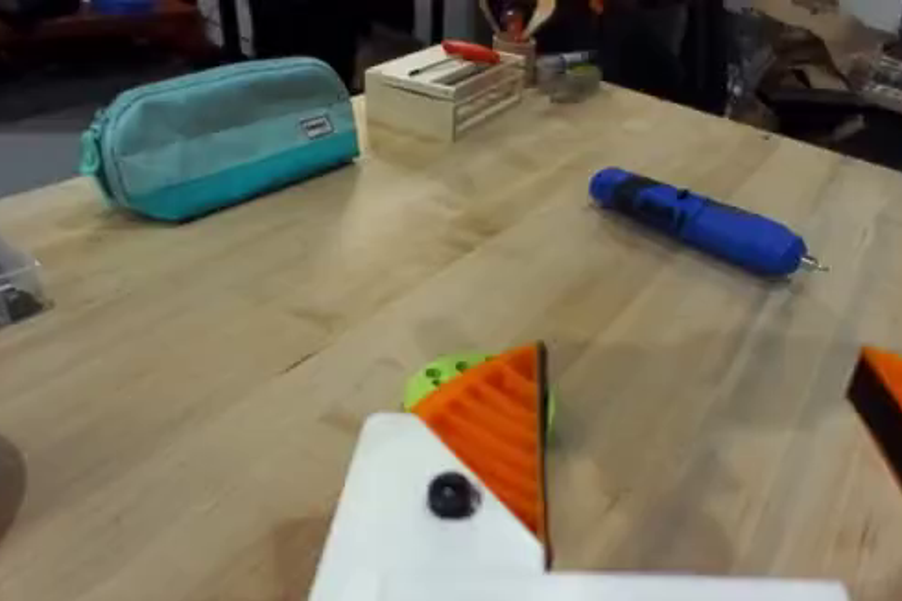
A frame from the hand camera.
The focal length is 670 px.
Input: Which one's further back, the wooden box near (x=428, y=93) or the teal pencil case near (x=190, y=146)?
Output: The wooden box.
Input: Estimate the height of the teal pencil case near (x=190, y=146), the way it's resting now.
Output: 3.7 in.
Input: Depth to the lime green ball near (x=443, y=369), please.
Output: 15.9 in.
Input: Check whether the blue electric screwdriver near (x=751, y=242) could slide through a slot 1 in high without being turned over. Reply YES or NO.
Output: NO.
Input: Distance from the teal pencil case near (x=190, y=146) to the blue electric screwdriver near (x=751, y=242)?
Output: 18.1 in.
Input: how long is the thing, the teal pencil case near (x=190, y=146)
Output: 8.9 in.
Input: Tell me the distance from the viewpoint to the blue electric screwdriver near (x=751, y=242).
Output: 22.4 in.
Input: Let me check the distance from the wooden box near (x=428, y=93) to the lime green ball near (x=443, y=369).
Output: 16.6 in.
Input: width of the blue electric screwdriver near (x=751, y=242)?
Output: 1.7 in.
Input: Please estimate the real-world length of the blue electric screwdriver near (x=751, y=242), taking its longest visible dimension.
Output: 8.9 in.
